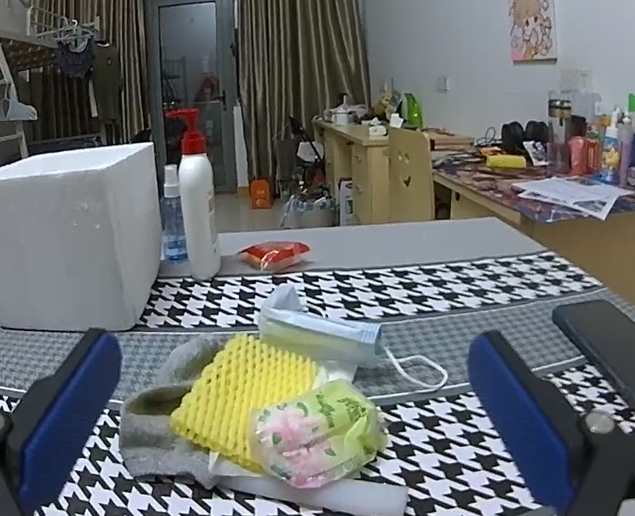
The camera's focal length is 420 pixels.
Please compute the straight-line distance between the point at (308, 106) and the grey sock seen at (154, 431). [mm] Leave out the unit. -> 3804
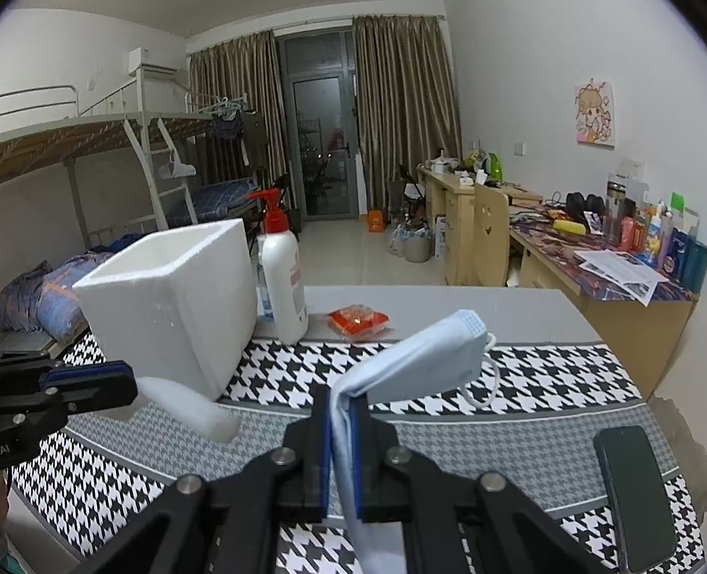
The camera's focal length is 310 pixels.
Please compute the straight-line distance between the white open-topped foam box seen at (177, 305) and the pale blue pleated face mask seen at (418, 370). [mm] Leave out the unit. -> 223
